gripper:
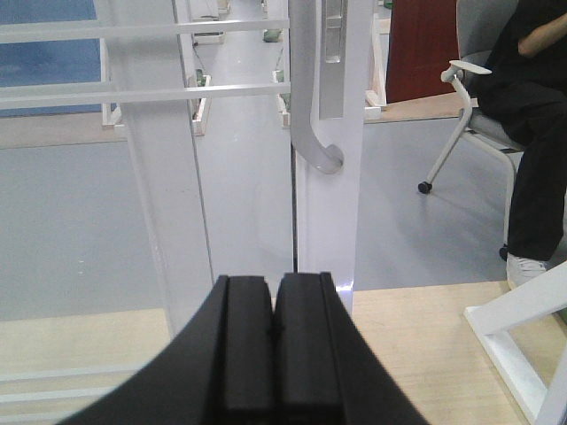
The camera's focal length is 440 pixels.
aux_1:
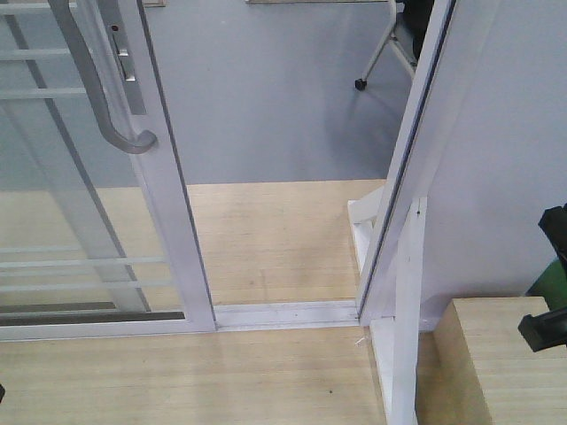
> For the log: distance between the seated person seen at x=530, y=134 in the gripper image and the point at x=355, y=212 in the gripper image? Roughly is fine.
about 1.05m
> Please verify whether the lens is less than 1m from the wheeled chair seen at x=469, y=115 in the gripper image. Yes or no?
no
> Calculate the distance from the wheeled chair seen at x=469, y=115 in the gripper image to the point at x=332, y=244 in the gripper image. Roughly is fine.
about 1.26m
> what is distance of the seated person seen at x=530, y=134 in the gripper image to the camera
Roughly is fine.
about 1.32m
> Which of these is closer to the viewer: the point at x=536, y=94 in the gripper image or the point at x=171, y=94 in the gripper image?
the point at x=171, y=94 in the gripper image
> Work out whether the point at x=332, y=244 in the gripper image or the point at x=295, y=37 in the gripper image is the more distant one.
the point at x=332, y=244 in the gripper image
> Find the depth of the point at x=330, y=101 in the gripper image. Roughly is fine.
about 0.48m
